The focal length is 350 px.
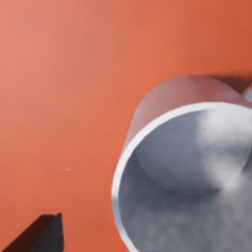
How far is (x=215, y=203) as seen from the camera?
0.791 ft

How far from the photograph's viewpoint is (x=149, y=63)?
242 millimetres

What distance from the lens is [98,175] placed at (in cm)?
26.8

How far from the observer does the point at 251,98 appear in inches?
8.41

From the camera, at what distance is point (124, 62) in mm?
243

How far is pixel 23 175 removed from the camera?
0.897ft
